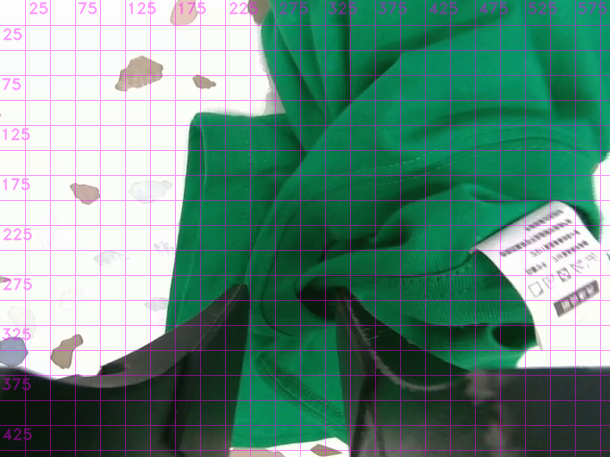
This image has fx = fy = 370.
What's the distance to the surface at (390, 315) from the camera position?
roughly 136 millimetres

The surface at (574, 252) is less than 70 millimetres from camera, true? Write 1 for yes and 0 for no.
0

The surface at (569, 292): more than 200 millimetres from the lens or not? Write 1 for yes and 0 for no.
0

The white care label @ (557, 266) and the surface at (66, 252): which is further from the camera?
the surface at (66, 252)

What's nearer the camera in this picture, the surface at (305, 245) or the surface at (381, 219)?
the surface at (381, 219)

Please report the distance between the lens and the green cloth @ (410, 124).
roughly 102 millimetres

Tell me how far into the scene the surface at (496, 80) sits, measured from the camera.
roughly 106 millimetres

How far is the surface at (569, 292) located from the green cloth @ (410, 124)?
roughly 58 millimetres

